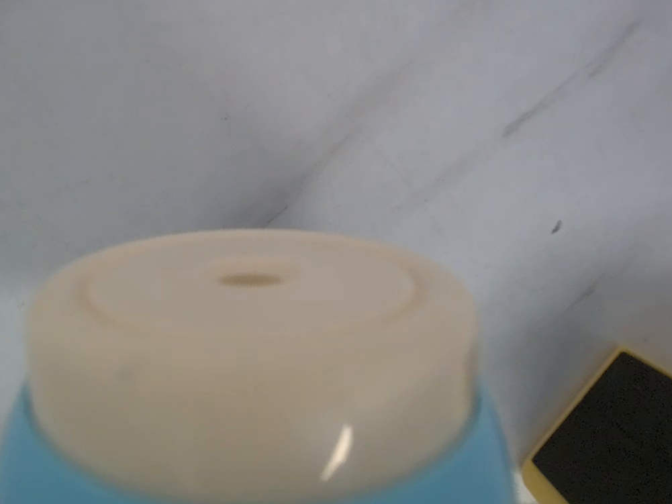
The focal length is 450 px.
**Depth reading at point (568, 395)?**
161 mm.

**What's the distance to point (398, 3) from the camera position?**
122 mm.

**Tell me how far into the scene point (626, 264) sits, measured from the camera.**
154 mm.

**Give the depth of point (551, 336) relative to the camera.**
155 mm.

**Could you estimate how far point (630, 36) is from the camera?**
138 mm.

**distance from camera to point (240, 484)?**
127 mm.

**Now find how far point (626, 264) is from point (630, 36).**
60 mm.

